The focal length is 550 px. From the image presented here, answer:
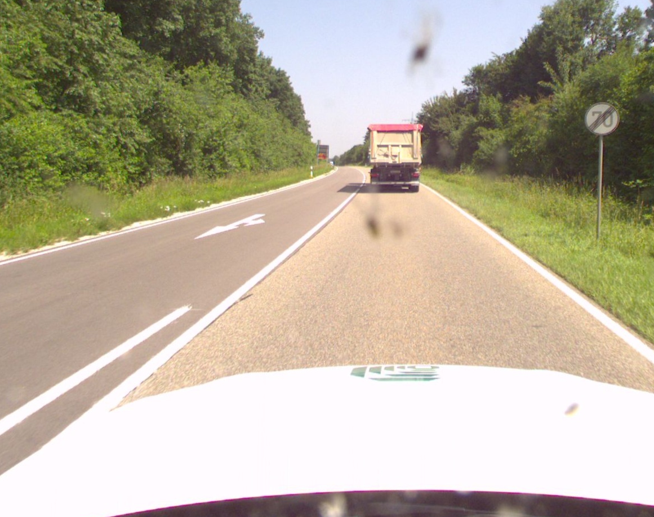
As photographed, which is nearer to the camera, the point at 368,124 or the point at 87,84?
the point at 87,84

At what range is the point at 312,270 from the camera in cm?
795

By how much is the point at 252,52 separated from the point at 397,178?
42.0 metres

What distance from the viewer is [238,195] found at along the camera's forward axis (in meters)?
24.2

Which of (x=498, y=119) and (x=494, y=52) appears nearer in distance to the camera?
(x=498, y=119)

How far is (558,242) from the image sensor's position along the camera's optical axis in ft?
31.4

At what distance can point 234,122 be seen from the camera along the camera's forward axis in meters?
36.5

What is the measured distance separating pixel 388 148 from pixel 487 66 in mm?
40620

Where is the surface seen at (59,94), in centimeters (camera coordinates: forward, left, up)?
(2438, 1150, 714)

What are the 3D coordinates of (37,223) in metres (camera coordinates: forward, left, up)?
(12.81, 6.24, 0.84)

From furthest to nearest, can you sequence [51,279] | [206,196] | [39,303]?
1. [206,196]
2. [51,279]
3. [39,303]

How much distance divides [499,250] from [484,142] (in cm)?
3442

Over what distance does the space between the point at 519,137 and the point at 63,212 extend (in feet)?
78.9

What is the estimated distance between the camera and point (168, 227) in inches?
517

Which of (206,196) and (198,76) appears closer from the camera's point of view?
(206,196)

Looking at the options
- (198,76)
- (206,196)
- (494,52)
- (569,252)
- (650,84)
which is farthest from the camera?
(494,52)

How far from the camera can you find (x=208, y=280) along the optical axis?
7.44m

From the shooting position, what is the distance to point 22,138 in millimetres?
16390

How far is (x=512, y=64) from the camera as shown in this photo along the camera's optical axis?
152ft

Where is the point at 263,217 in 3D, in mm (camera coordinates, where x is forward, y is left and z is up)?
(15359, 1644, 1153)

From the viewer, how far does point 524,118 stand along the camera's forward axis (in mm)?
27054

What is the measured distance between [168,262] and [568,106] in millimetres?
20201

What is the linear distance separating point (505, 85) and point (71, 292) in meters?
49.3
